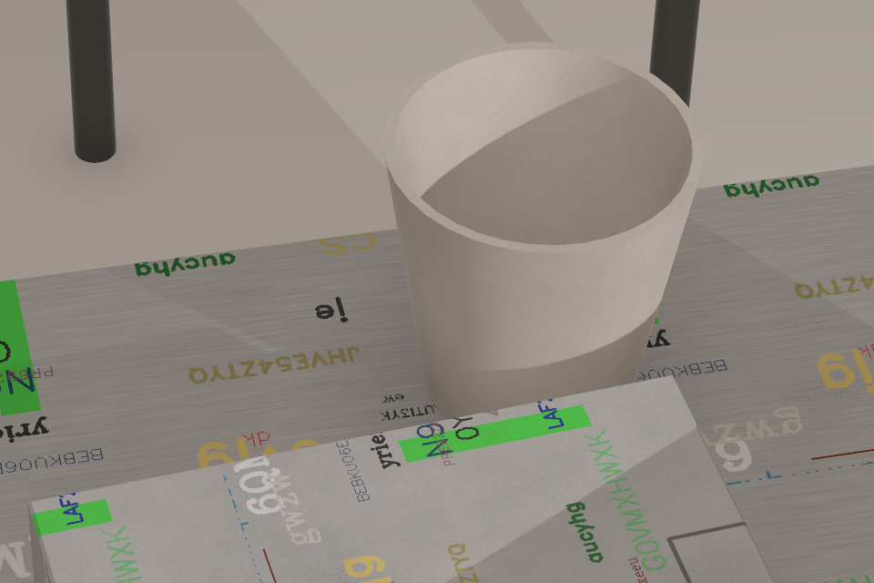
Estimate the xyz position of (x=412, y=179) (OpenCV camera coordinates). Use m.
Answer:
(-0.007, -0.030, 0.937)

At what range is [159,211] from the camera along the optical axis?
2273 millimetres

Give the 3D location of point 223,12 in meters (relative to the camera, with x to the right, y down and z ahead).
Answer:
(-0.151, -0.197, 2.427)

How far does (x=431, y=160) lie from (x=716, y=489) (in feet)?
0.48

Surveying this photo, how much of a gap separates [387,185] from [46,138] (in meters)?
0.23

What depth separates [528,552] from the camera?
2.725 ft

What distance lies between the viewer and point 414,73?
2.38 meters

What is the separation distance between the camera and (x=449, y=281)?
0.91 m

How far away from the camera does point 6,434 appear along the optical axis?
37.41 inches

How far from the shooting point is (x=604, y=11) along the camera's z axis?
8.004ft

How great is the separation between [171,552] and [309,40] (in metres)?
1.60

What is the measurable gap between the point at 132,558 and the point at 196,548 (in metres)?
0.02

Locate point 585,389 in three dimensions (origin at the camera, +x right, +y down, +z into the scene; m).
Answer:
(0.040, 0.027, 0.934)

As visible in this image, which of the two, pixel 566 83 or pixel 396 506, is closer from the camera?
pixel 396 506

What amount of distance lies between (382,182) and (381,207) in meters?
0.03

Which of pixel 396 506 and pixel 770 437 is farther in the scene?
pixel 770 437

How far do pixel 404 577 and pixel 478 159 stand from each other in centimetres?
17.2

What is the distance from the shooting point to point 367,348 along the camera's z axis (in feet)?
3.21

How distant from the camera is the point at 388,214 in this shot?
2278 mm

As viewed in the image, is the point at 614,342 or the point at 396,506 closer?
the point at 396,506

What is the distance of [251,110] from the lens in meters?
2.35
